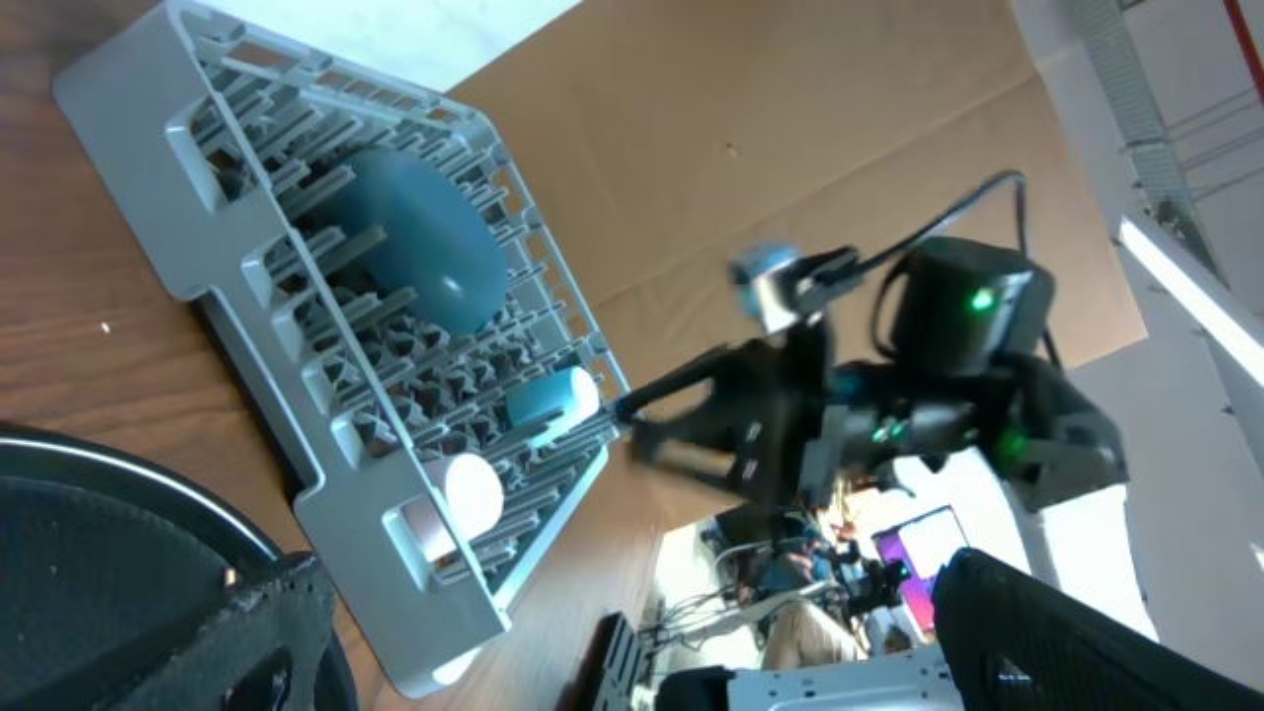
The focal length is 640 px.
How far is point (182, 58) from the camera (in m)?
0.380
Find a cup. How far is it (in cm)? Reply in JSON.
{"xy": [563, 394], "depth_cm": 68.1}
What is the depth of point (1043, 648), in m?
0.072
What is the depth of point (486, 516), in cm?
45.2
